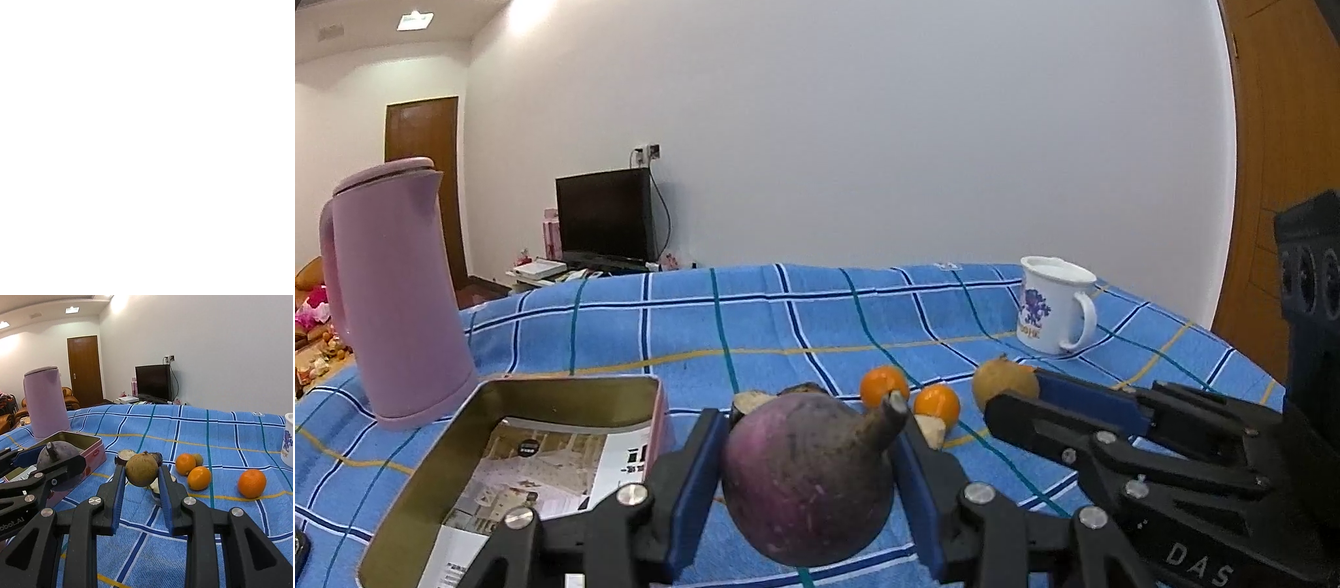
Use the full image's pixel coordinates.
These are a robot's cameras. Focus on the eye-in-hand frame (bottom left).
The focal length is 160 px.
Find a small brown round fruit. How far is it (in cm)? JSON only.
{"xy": [142, 468], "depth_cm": 11.7}
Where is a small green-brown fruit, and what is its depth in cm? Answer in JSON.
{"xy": [197, 459], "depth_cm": 27.7}
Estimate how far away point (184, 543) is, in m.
0.142
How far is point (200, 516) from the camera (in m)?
0.065
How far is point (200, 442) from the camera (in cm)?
35.6
